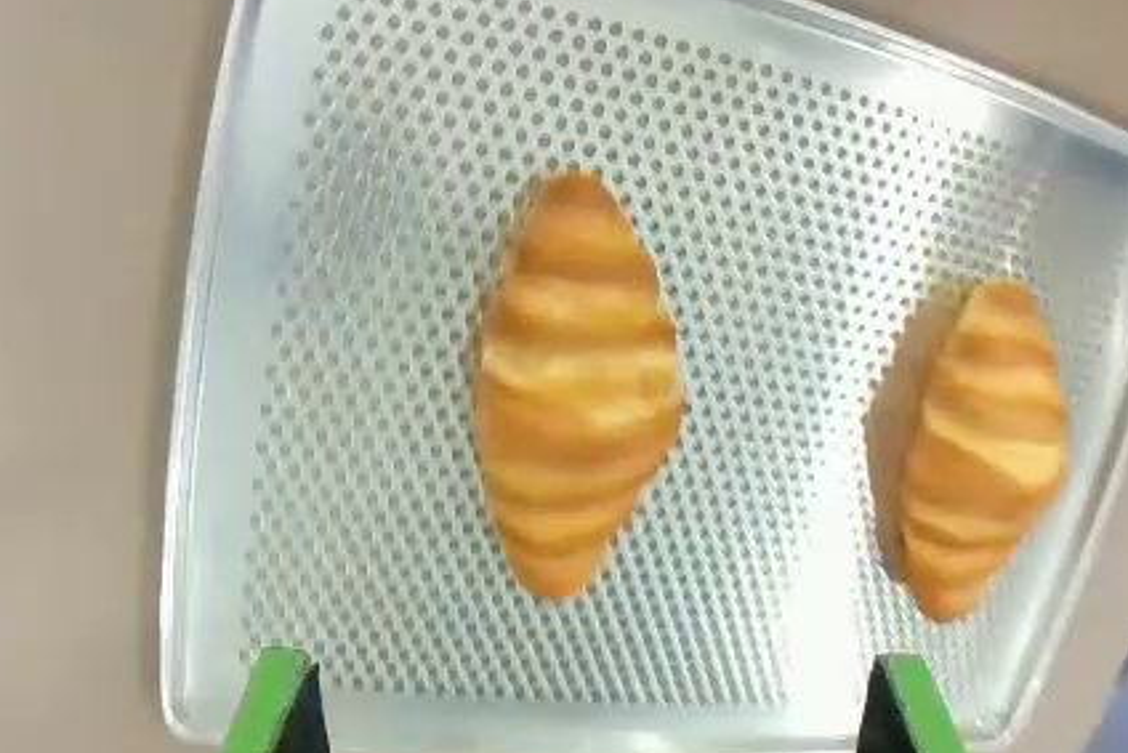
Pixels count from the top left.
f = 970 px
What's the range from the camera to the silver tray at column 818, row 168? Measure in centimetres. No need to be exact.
34 cm or so.
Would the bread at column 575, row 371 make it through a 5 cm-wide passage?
No
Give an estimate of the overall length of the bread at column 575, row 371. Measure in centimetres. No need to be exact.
I make the bread at column 575, row 371 about 14 cm.
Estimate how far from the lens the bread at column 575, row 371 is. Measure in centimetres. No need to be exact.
The bread at column 575, row 371 sits about 29 cm away.
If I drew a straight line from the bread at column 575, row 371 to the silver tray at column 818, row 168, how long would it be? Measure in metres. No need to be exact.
Roughly 0.12 m.
